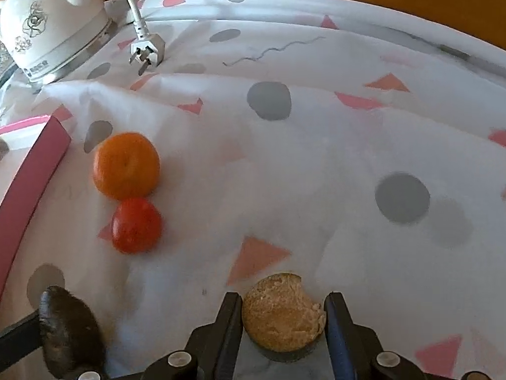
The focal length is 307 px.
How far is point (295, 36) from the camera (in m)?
0.234
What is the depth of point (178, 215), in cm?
16.2
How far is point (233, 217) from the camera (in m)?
0.160
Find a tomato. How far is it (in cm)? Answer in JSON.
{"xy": [137, 225], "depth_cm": 13.8}
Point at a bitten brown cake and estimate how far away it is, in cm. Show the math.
Position in the image: (283, 312)
Opposite edges: (252, 339), (308, 295)
Span in the image = √((308 − 252)² + (339 − 295)²) = 71 px
True span ≈ 2.7 cm
Distance = focal length × true span ÷ span in the image = 307 × 2.7 ÷ 71 = 11.7 cm
